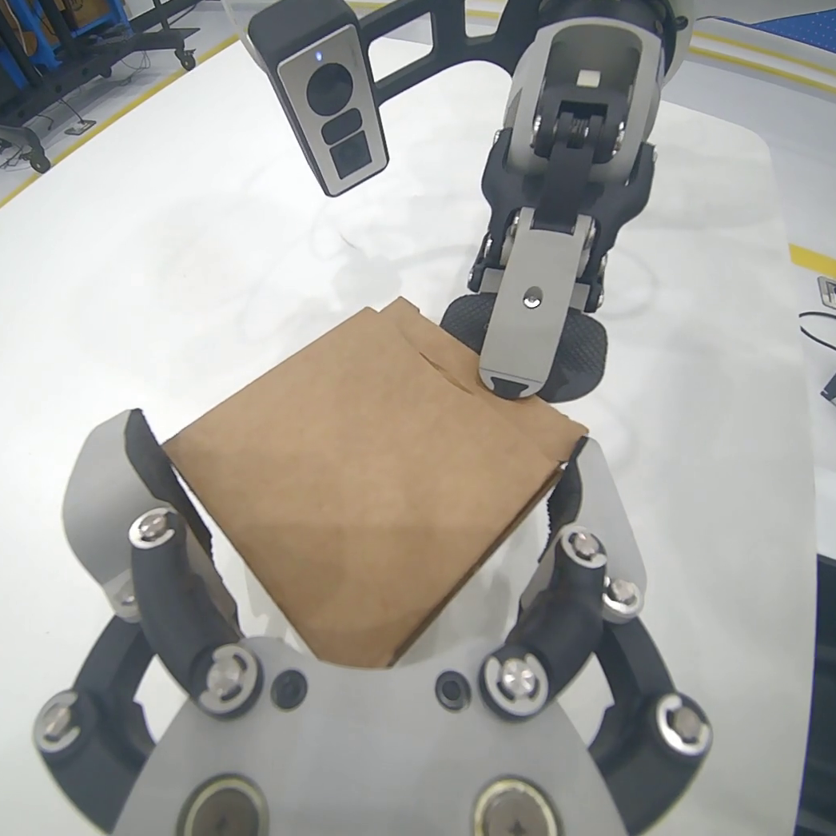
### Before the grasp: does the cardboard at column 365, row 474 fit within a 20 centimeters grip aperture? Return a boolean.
True

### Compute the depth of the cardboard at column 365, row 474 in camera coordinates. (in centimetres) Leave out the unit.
10.4

